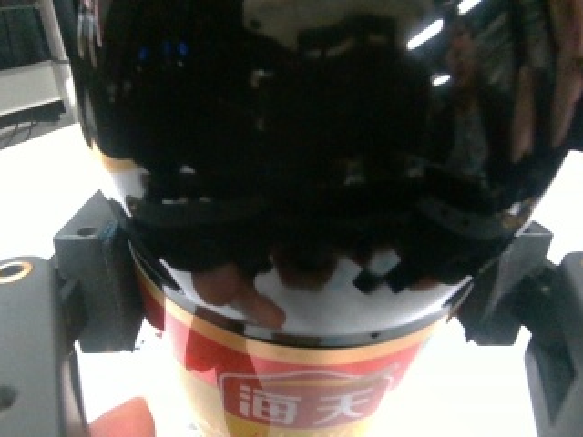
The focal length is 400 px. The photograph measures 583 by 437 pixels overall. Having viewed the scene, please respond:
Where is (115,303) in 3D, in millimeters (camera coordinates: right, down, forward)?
(-38, 18, 84)

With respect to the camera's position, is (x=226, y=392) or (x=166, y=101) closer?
(x=166, y=101)

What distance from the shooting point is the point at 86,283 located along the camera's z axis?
8.1 cm

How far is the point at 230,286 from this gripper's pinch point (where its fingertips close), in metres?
0.05

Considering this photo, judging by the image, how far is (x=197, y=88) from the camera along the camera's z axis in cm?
4.6

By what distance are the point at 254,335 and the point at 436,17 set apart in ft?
0.17

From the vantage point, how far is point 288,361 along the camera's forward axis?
0.07 metres

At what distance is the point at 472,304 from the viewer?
0.09 meters

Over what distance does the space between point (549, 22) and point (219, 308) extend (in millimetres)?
58

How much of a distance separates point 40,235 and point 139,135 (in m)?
0.32

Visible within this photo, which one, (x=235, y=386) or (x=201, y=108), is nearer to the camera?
(x=201, y=108)

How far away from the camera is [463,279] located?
64 mm

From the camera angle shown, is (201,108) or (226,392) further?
(226,392)

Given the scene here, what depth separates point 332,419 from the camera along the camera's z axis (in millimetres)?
82

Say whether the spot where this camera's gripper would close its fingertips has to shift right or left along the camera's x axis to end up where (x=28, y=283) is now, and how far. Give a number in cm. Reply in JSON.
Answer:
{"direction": "left", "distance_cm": 4.6}

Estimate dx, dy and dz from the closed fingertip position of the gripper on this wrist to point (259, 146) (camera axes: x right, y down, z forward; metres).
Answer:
(-0.002, -0.004, -0.060)

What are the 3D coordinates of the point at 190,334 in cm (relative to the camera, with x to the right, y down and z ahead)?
(-1.9, 2.2, 7.3)

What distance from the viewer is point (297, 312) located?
6.3 cm

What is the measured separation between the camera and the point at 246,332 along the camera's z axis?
0.07 metres

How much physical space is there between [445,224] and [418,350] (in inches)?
1.35

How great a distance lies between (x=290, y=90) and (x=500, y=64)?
0.03 meters

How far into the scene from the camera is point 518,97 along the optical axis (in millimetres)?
49

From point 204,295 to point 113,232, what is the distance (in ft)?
0.10

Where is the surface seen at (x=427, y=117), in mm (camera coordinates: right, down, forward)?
(16, -12, 48)
